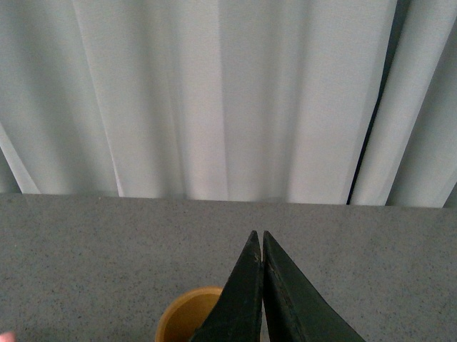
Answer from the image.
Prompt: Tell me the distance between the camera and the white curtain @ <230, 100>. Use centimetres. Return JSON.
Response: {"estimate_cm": 44.2}

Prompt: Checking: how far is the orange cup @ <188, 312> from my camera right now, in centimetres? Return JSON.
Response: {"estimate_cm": 24.7}

